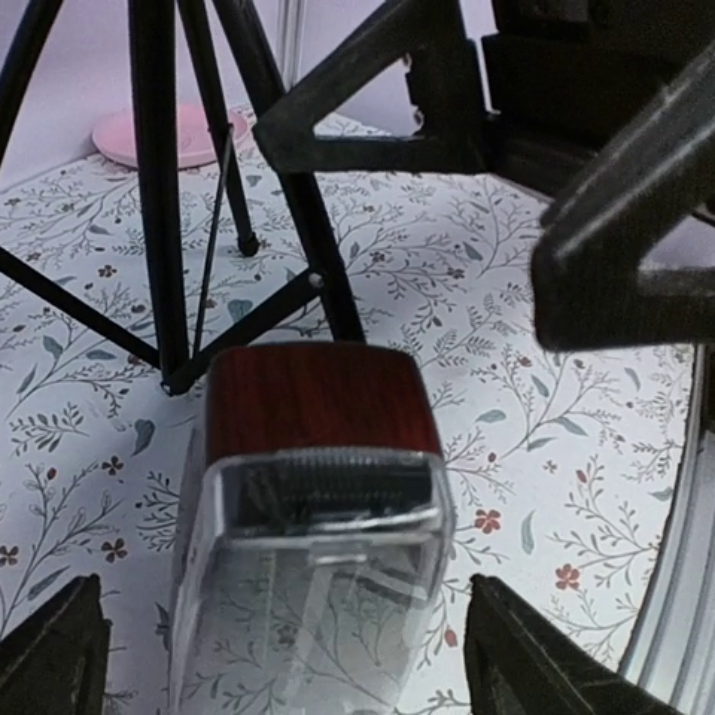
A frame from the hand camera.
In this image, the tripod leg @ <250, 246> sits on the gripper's left.
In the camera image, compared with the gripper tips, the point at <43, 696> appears lower.
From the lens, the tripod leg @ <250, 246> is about 17.0 inches away.
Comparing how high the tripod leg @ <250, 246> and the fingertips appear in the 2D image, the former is higher.
